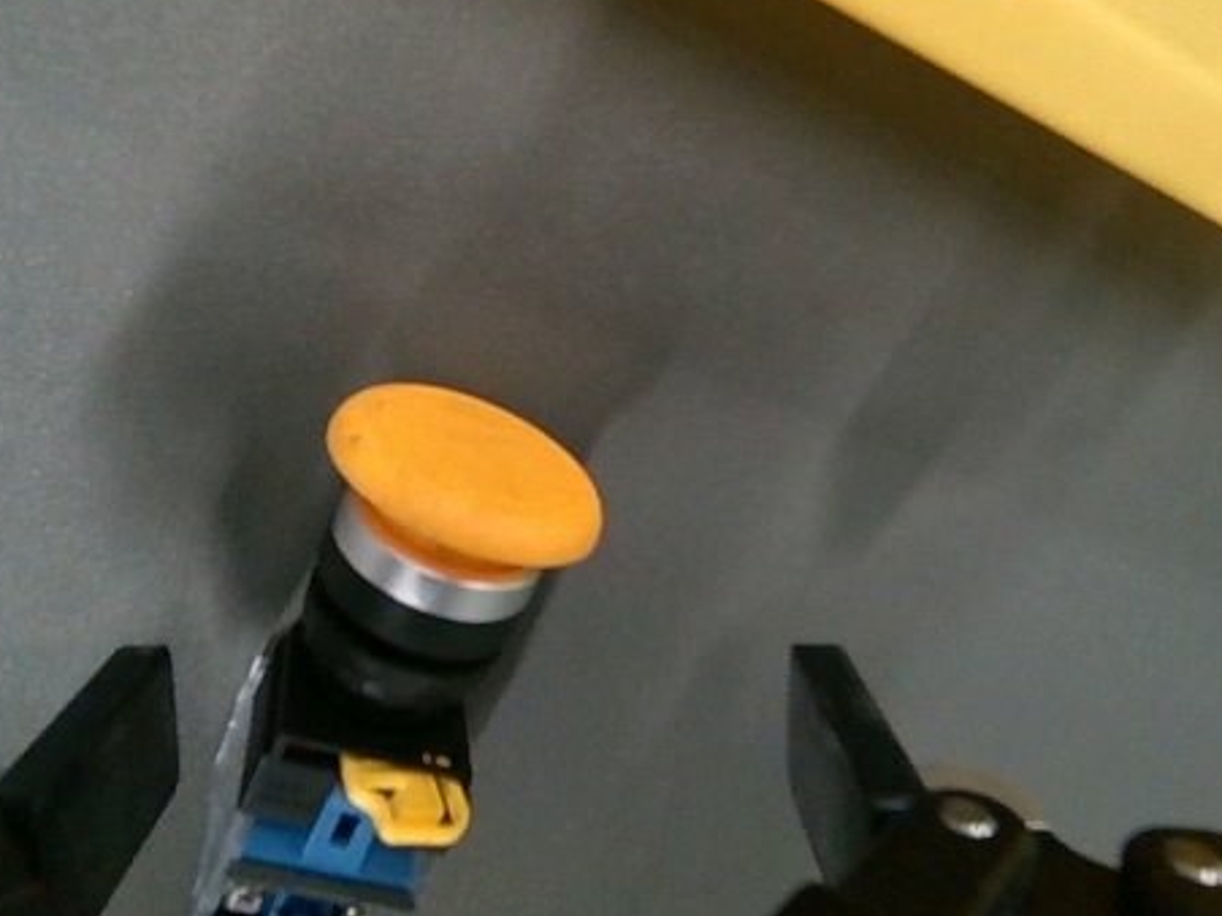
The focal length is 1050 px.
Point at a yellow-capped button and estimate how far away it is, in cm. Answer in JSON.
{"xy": [464, 483], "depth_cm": 13.2}
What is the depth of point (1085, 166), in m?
0.16
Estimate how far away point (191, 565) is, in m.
0.16
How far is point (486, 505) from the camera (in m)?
0.13
